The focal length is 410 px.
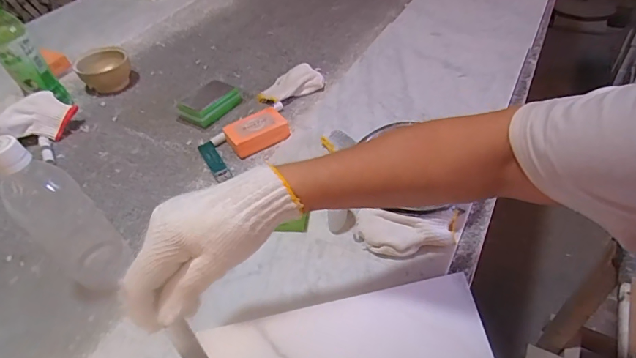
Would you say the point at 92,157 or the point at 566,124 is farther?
the point at 92,157

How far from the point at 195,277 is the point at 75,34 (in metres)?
0.940

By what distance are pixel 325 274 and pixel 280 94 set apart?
14.90 inches

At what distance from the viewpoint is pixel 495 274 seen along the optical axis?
4.401ft

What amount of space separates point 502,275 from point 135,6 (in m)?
1.352

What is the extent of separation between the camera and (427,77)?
76.7 cm

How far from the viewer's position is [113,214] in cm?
59.7

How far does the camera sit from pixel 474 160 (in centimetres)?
32.2

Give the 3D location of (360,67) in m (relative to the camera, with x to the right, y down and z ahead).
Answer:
(0.085, -0.217, 0.806)

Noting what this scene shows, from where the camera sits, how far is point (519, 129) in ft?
1.040

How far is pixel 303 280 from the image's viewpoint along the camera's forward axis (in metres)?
0.474

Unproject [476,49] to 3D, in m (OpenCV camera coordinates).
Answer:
(0.320, -0.259, 0.814)

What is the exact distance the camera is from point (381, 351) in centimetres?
37.6

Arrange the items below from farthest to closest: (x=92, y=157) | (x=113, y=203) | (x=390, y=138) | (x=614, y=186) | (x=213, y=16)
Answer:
(x=213, y=16), (x=92, y=157), (x=113, y=203), (x=390, y=138), (x=614, y=186)

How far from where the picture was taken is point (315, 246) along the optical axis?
509mm

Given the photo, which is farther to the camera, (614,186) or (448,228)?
(448,228)

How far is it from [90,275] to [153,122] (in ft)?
1.084

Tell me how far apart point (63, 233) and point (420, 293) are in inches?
14.91

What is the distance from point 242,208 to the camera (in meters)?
0.300

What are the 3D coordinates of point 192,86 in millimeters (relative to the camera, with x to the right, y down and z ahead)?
(-242, -177, 813)

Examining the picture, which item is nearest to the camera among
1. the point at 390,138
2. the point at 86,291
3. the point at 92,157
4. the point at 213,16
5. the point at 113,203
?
the point at 390,138

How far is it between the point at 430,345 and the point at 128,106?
0.675 meters

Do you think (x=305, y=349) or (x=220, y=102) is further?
(x=220, y=102)
